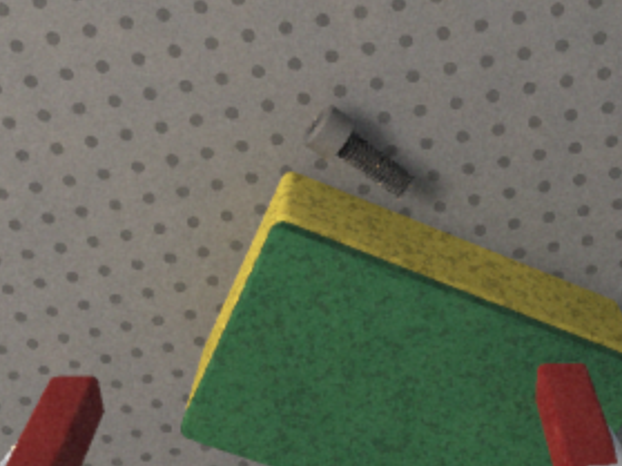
the depth at the sponge @ x=402, y=364 (m)?
0.208

the depth at the bolt @ x=357, y=150 (m)?
0.207

the depth at the surface at x=83, y=36 (m)?
0.206

the depth at the surface at x=467, y=279 (m)?
0.207

the depth at the surface at x=290, y=190 (m)?
0.209

the depth at the surface at x=571, y=1 (m)?
0.193

please estimate depth for the surface at x=536, y=79
Give it in m.
0.204

